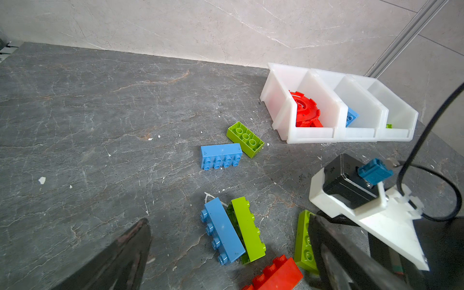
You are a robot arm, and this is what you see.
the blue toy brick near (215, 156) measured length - 2.5 inches.
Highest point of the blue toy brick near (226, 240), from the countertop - 1.3 inches.
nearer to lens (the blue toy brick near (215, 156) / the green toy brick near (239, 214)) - The green toy brick.
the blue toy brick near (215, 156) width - 1.3 inches.
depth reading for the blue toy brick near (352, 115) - 14.0 inches.
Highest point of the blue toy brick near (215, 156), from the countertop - 1.3 inches.
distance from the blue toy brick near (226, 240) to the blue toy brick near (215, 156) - 4.1 inches.
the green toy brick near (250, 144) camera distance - 11.2 inches.
